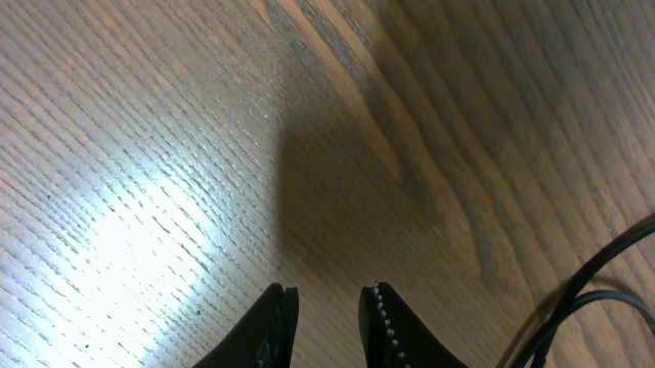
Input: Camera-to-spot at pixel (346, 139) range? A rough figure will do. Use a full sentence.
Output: In camera coordinates, the spot at pixel (346, 139) has a depth of 5 inches.
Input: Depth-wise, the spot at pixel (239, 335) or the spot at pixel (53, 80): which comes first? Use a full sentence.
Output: Looking at the spot at pixel (239, 335) and the spot at pixel (53, 80), the camera sits closer to the spot at pixel (239, 335).
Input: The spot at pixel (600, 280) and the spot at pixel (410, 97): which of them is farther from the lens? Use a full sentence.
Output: Between the spot at pixel (600, 280) and the spot at pixel (410, 97), the object deeper in the scene is the spot at pixel (600, 280).
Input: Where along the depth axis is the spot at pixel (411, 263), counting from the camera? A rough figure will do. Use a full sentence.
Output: The estimated depth of the spot at pixel (411, 263) from the camera is 6 inches.
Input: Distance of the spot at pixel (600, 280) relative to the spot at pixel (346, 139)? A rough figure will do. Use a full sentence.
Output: The spot at pixel (346, 139) and the spot at pixel (600, 280) sit about 6 inches from each other.
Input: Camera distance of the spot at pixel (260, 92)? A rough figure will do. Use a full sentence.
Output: Looking through the camera, the spot at pixel (260, 92) is about 5 inches away.
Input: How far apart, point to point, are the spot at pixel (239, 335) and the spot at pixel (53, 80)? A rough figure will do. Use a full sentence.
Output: The spot at pixel (239, 335) and the spot at pixel (53, 80) sit about 4 inches from each other.
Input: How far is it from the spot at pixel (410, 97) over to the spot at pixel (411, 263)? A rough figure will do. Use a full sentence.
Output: The Euclidean distance from the spot at pixel (410, 97) to the spot at pixel (411, 263) measures 3 inches.
